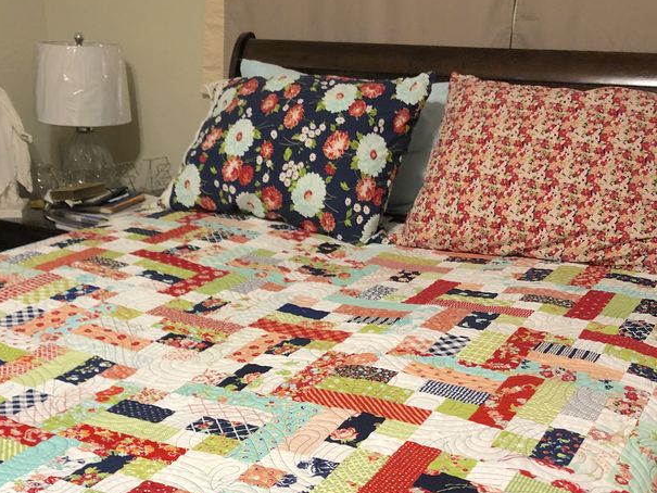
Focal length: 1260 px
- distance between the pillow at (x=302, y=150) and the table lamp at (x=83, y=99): 0.9 metres.
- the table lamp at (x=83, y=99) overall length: 0.4 metres.
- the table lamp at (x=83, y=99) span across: 0.3 metres.
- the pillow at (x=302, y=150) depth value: 3.0 metres.
